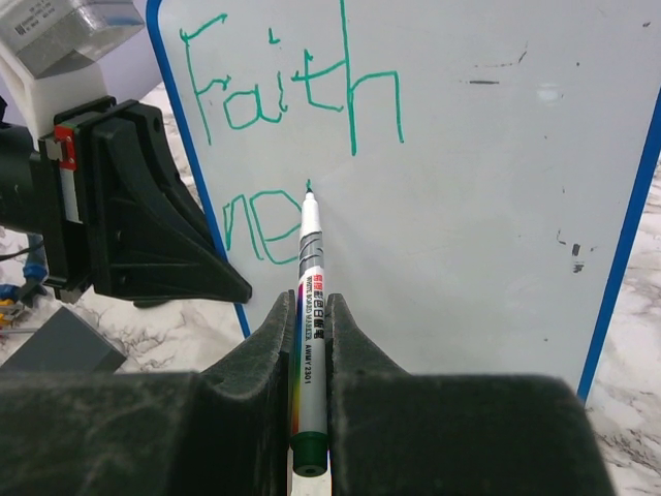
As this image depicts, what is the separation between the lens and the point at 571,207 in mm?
174

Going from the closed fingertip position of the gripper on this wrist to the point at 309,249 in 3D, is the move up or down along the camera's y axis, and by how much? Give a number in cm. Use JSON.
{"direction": "up", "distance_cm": 2.0}

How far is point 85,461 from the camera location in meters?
0.030

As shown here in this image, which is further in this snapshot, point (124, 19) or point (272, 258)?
point (272, 258)

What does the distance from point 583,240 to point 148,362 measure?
388 millimetres

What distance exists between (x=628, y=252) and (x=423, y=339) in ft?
0.363

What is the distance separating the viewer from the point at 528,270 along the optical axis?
0.195 m

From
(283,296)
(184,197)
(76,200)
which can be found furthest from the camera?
(184,197)

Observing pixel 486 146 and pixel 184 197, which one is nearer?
pixel 486 146

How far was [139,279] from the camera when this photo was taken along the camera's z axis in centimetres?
23.5

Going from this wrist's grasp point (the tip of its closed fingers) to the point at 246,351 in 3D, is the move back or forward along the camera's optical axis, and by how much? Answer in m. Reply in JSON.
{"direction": "back", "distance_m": 0.057}

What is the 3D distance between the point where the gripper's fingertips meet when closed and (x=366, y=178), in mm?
73

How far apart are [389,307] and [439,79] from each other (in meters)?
0.123

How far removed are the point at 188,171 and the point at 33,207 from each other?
368 millimetres

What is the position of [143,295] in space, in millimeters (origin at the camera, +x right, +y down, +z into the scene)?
(-111, 26, 235)

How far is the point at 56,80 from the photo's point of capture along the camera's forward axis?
0.174 meters

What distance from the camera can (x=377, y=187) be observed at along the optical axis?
0.194 m

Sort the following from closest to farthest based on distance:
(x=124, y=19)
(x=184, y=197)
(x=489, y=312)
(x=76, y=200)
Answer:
(x=124, y=19) → (x=76, y=200) → (x=489, y=312) → (x=184, y=197)

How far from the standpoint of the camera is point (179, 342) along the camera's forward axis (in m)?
0.406

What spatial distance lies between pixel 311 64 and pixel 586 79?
10.7 centimetres

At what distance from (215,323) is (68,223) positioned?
0.228 m

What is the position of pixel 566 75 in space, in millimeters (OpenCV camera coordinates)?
(87, -65, 149)

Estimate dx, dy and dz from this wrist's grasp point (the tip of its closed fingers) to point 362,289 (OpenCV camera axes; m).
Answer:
(0.022, 0.002, 0.080)

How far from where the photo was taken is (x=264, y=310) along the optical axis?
0.842 feet

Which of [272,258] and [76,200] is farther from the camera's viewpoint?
[272,258]

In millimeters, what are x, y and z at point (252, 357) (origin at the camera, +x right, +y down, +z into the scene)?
(-18, 23, 89)

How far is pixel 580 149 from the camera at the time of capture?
0.526ft
